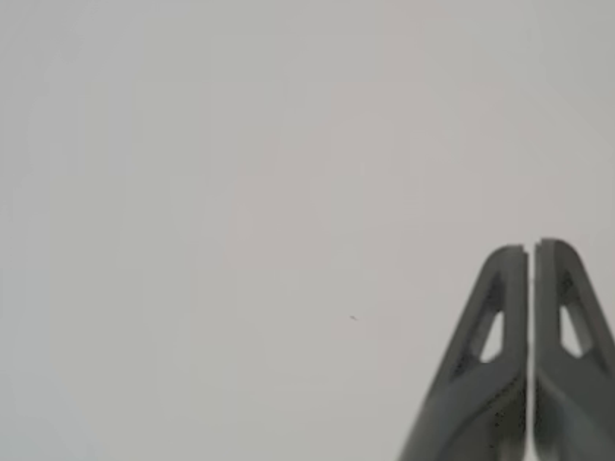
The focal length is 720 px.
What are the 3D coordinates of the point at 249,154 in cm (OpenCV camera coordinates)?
(-4.5, -6.3, 64.0)

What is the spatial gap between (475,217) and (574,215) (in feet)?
0.305

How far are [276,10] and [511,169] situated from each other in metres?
0.238

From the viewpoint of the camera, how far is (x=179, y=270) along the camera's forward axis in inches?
28.49

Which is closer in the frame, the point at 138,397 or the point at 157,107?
the point at 157,107

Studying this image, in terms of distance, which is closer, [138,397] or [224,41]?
[224,41]

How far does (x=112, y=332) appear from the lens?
78.2 cm

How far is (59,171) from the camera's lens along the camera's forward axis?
69.6cm

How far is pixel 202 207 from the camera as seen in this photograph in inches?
26.81

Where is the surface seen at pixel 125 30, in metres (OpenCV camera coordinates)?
(-0.138, -0.157, 0.612)

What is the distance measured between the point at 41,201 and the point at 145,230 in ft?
0.294

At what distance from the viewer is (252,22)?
0.582 m

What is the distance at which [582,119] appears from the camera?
581 mm

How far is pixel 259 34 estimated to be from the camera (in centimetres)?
59.0

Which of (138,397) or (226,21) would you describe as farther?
(138,397)

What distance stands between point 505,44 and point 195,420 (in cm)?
50.7

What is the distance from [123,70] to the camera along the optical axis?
633 millimetres

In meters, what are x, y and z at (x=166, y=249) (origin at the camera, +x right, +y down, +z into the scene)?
(-0.119, 0.015, 0.716)

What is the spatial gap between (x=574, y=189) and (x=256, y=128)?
0.279 m

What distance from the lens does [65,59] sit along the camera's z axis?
63.8cm

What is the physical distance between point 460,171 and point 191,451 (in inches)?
17.27
